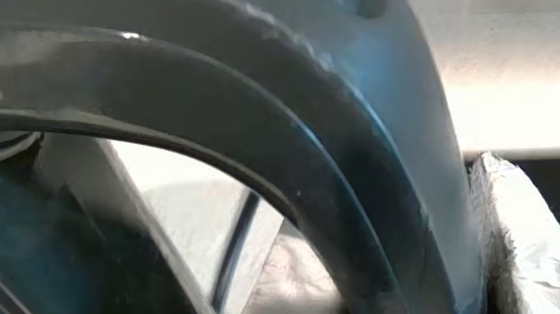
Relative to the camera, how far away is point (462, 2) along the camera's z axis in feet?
1.110

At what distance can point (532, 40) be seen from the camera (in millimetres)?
351

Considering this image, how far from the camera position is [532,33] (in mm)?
348

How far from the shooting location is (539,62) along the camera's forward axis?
1.192 ft
